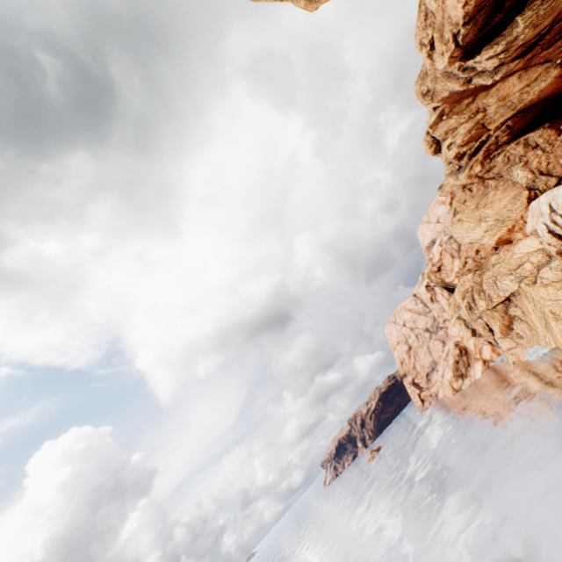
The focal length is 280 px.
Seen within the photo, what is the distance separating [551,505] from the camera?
19.0 metres

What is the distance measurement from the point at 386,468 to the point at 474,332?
1602 inches

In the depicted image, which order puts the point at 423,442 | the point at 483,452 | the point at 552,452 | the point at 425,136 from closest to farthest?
the point at 552,452 < the point at 483,452 < the point at 425,136 < the point at 423,442

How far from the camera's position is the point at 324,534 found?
2854 inches

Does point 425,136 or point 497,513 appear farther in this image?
point 425,136

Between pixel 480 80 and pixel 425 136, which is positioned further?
pixel 425 136

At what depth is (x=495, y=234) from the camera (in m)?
49.4

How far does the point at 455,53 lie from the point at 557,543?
118 ft

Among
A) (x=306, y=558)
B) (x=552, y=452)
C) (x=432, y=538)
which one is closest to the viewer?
(x=552, y=452)

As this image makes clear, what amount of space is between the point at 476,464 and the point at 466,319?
31.5m

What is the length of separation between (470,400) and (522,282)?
80.5ft

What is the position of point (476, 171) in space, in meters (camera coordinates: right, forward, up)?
(29.83, 42.91, 16.69)

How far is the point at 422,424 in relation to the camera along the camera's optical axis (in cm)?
7375

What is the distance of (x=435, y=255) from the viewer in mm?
75750

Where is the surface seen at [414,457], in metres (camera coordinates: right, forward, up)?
(26.96, 56.94, -35.67)

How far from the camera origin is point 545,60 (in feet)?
89.2

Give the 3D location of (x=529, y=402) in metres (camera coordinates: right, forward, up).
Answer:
(29.13, 33.00, -14.28)

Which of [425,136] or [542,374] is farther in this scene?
[425,136]

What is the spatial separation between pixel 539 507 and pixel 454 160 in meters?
43.0

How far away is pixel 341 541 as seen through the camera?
180 ft

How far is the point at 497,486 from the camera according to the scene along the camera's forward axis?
25719 millimetres

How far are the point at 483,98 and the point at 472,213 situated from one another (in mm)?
22656

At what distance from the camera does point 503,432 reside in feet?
107
